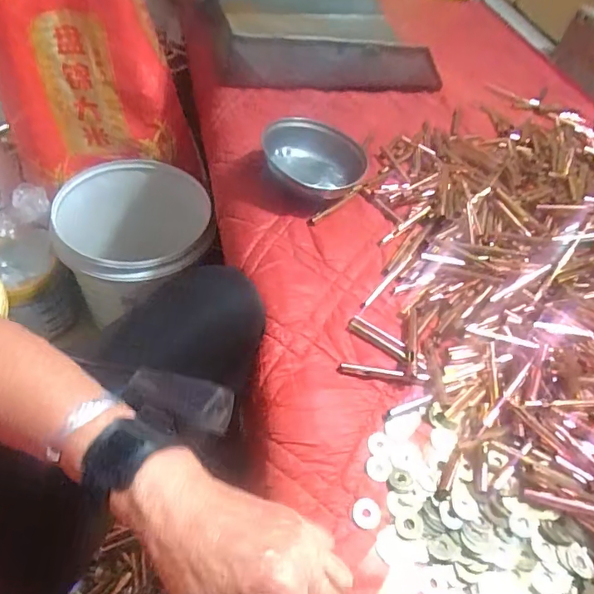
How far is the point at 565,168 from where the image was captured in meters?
0.719

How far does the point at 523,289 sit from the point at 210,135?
57.7 cm

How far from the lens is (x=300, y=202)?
24.12 inches

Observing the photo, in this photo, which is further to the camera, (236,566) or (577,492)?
(577,492)

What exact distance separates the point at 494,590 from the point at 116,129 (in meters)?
0.920

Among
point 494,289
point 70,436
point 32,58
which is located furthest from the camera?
point 32,58

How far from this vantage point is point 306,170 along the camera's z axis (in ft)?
2.208

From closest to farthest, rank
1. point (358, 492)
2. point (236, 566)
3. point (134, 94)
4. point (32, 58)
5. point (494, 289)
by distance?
point (236, 566)
point (358, 492)
point (494, 289)
point (32, 58)
point (134, 94)

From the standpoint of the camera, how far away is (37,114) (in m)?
0.848

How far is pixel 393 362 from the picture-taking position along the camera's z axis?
19.03 inches

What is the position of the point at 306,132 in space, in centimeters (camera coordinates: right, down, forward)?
(1.4, -23.6, 67.5)

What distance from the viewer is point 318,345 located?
1.609 feet

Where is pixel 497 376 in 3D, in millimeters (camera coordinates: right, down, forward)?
(210, 83, 493)

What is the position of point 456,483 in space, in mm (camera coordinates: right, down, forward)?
(140, 163, 414)

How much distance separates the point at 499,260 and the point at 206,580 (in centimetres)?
46.7

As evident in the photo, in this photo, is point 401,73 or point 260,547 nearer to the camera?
point 260,547

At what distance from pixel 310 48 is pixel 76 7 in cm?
39.6

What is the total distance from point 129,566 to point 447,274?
58.9 cm

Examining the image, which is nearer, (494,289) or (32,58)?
(494,289)

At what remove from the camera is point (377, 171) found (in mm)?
705

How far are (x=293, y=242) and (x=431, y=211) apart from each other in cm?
19.4

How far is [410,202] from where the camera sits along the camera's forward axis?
2.117 ft

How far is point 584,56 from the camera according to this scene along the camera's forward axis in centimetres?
98.4
